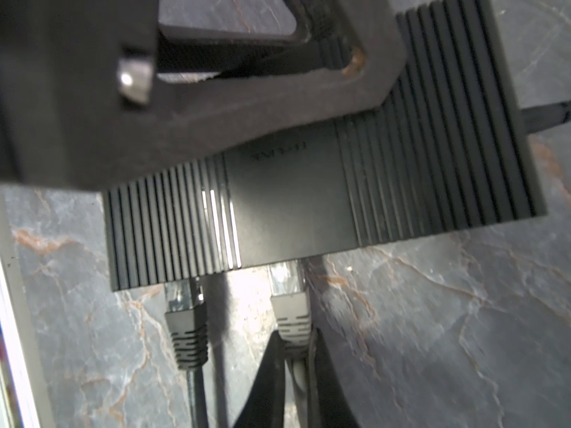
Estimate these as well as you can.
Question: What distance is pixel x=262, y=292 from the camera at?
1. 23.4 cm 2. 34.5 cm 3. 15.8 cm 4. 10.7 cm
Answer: 4.

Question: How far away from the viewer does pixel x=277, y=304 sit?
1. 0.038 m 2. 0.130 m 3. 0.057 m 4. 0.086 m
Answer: 4.

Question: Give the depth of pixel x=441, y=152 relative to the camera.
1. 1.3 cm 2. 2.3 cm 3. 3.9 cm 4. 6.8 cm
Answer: 4.

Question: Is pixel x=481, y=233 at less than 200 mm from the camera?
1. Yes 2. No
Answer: 1.

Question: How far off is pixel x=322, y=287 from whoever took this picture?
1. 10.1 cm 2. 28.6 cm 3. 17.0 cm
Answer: 1.

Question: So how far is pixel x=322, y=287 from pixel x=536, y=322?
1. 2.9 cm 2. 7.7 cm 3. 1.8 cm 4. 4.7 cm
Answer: 2.

